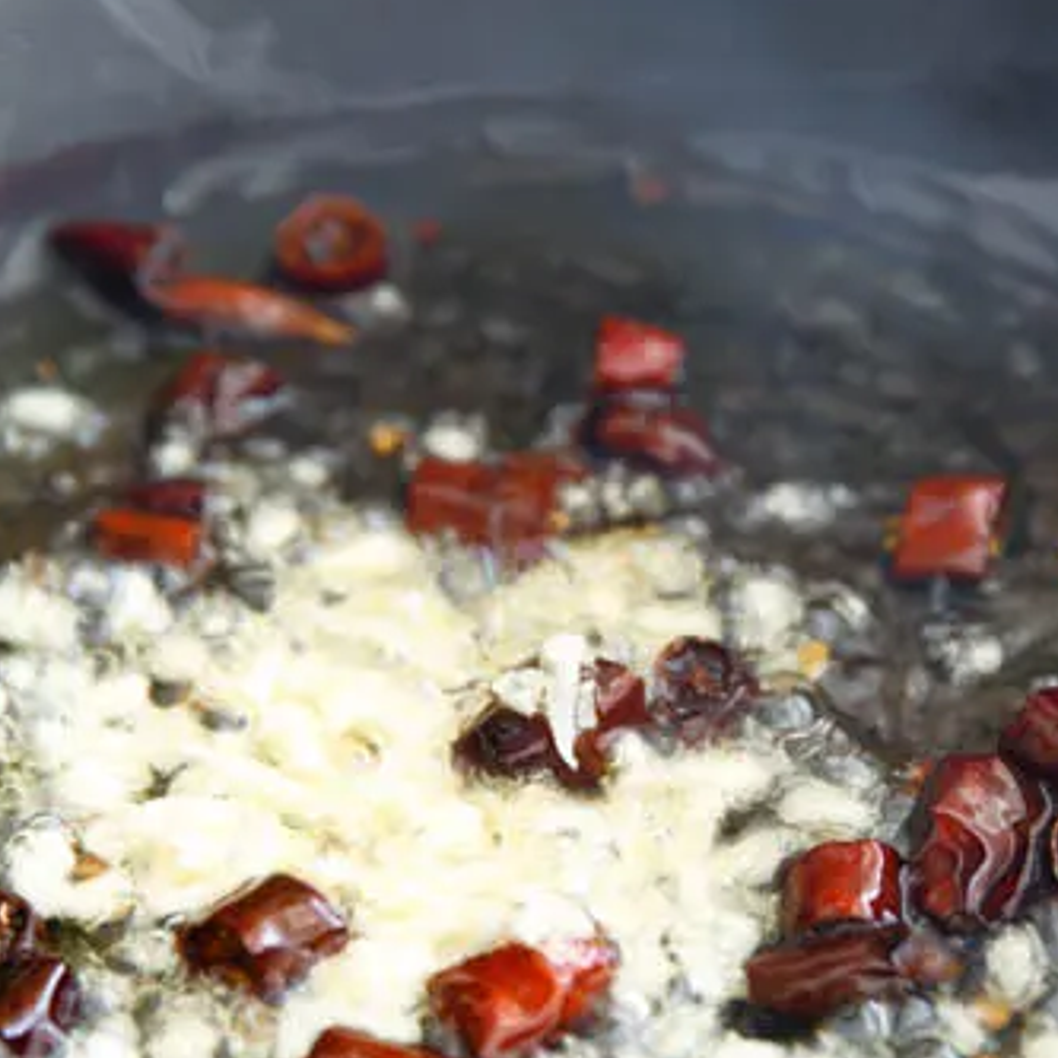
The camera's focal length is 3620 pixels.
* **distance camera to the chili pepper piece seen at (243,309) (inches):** 13.9
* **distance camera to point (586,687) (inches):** 12.2
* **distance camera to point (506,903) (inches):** 11.7
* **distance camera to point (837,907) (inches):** 11.6
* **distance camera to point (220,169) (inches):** 14.6
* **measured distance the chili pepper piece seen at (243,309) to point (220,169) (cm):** 2.4
